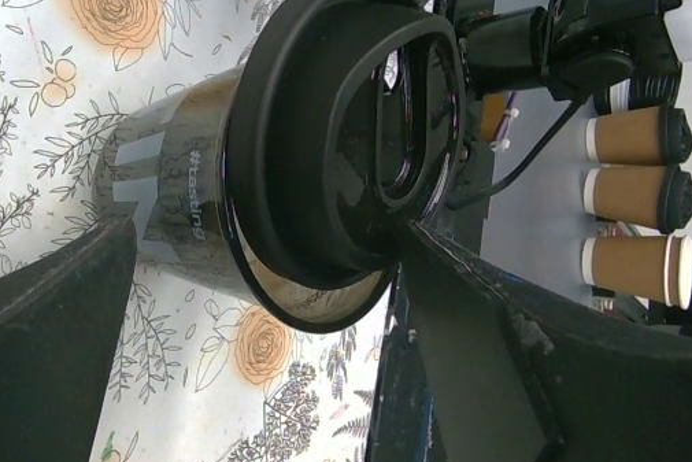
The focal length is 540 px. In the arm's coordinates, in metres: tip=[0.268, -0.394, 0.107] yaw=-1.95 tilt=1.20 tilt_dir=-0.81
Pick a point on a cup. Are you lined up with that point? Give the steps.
Cup: pixel (167, 196)
Going straight down, the gripper lands at: (268, 233)
Error right in the picture ≈ -0.017 m
Error up in the picture ≈ 0.010 m
Picture right, in the arm's axes = (cos(yaw), sin(yaw)) = (cos(-1.95), sin(-1.95)) = (-0.370, -0.929)
Picture up, in the arm's axes = (-sin(yaw), cos(yaw)) = (0.929, -0.370)
Move = error right * picture right + error up * picture up = -0.017 * (-0.370, -0.929) + 0.010 * (0.929, -0.370) = (0.016, 0.012) m
Goal = tip + move = (0.268, -0.394) + (0.016, 0.012) = (0.284, -0.382) m
Distance to move = sqrt(0.016^2 + 0.012^2) = 0.02000 m
Lined up (within 0.02 m)? 0.02000 >= 0.02, so no
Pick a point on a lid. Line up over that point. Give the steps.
Lid: pixel (318, 129)
Going straight down, the gripper lands at: (268, 233)
Error right in the picture ≈ -0.019 m (measured parallel to the ground, though from here the point appears right of the landing spot)
Error up in the picture ≈ 0.021 m
Picture right, in the arm's axes = (cos(yaw), sin(yaw)) = (cos(-1.95), sin(-1.95)) = (-0.370, -0.929)
Picture up, in the arm's axes = (-sin(yaw), cos(yaw)) = (0.929, -0.370)
Move = error right * picture right + error up * picture up = -0.019 * (-0.370, -0.929) + 0.021 * (0.929, -0.370) = (0.027, 0.010) m
Goal = tip + move = (0.268, -0.394) + (0.027, 0.010) = (0.295, -0.384) m
Distance to move = sqrt(0.027^2 + 0.010^2) = 0.029 m
Lined up before moving (within 0.02 m)? 0.029 >= 0.02, so no
